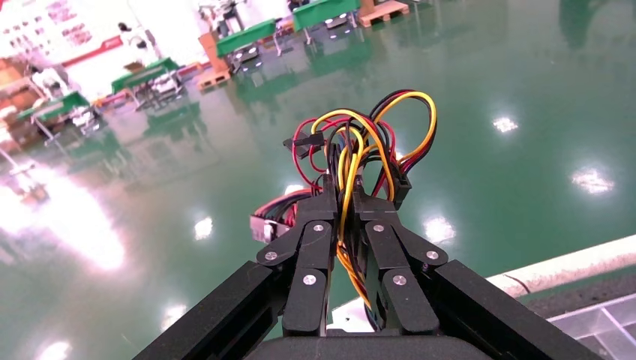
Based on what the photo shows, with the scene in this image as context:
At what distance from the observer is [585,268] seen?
355 millimetres

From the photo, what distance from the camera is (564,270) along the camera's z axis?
0.358 m

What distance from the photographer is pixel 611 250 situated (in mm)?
355

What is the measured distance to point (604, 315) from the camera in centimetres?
33.4
